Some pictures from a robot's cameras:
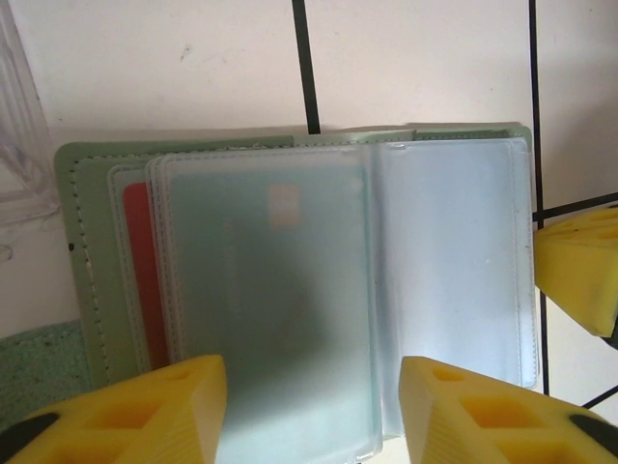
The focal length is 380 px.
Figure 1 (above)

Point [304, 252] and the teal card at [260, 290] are 15 mm apart.
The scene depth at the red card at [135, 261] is 92 mm.
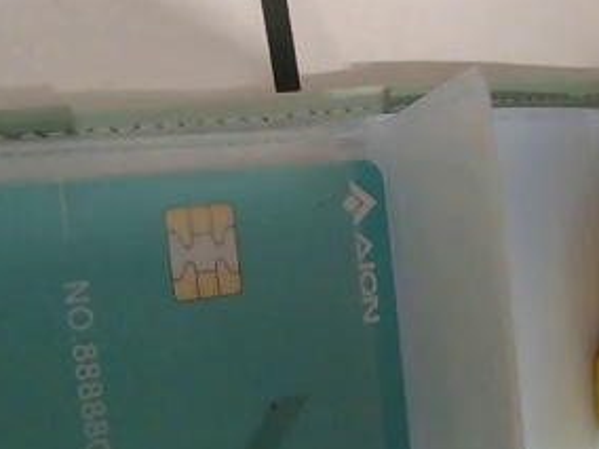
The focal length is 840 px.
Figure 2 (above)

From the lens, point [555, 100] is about 142 mm away.
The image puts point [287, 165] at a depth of 110 mm.
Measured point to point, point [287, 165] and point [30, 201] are 31 mm apart.
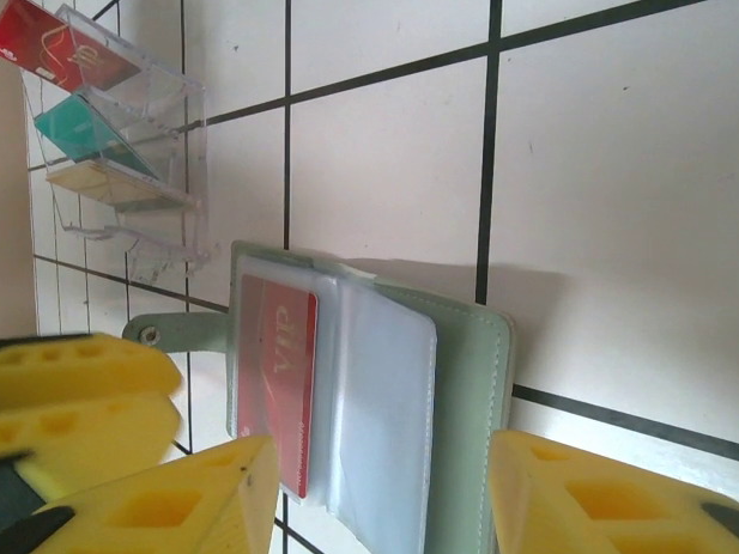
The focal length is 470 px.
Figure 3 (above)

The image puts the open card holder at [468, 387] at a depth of 146 mm.
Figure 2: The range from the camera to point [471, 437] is 107 mm.
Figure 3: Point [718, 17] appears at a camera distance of 101 mm.
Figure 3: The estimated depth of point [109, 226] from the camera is 358 mm.
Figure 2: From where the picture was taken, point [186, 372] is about 103 mm away.
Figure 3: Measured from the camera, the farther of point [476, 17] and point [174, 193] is point [174, 193].
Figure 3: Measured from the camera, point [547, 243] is 129 mm away.
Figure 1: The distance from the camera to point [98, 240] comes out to 90 mm.
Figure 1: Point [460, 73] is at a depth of 134 mm.
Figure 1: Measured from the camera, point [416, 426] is 81 mm away.
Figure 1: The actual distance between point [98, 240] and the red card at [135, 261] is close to 10 mm.
